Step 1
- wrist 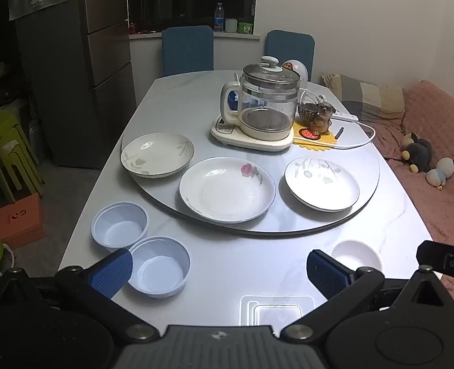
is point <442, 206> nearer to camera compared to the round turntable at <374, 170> no
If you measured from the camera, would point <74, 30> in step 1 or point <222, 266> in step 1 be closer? Point <222, 266> in step 1 is closer.
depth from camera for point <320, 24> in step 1 It's roughly 1.650 m from the lens.
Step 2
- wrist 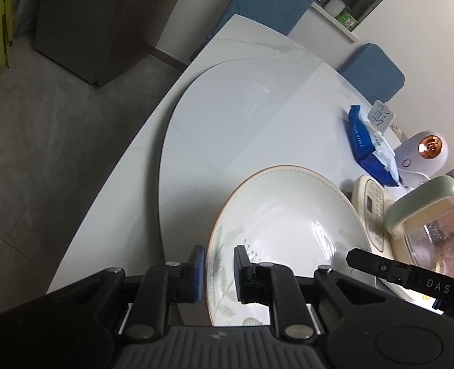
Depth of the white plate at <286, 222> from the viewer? 0.232 m.
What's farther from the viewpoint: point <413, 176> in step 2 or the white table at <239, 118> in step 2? Point <413, 176> in step 2.
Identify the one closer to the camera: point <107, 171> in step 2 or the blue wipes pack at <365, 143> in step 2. The nearer one is the blue wipes pack at <365, 143> in step 2.
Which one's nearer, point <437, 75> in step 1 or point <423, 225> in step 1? Point <423, 225> in step 1, it seems.
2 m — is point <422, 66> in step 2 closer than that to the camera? yes
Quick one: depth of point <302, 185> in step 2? Depth: 0.230 m.
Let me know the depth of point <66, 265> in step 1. Somewhere near 0.453 m.
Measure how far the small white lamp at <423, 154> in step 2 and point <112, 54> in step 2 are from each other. Straight line: 1.327 m.
